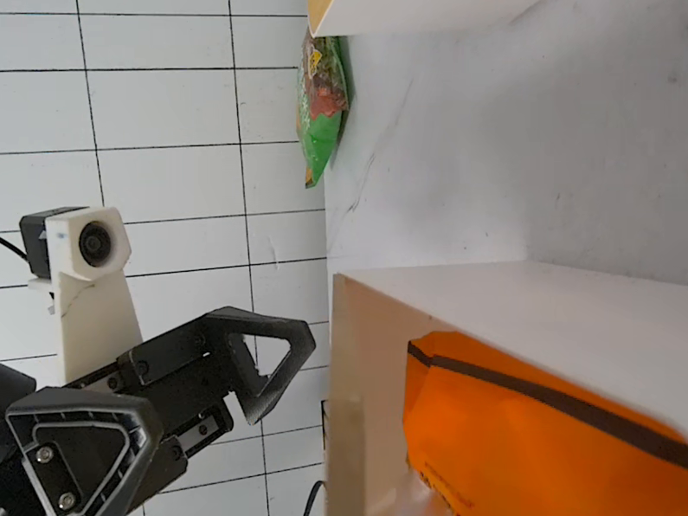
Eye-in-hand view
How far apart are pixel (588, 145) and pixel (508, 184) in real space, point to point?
Roughly 6.5 centimeters
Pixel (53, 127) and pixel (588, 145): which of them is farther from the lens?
Pixel (53, 127)
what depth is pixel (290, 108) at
Roughly 74.9 centimeters
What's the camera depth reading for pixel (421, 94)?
Roughly 41.1 centimeters
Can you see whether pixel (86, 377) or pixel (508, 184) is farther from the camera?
Pixel (508, 184)
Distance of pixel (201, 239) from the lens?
Roughly 74.0 centimeters
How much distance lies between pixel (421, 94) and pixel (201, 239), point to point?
Roughly 41.2 centimeters
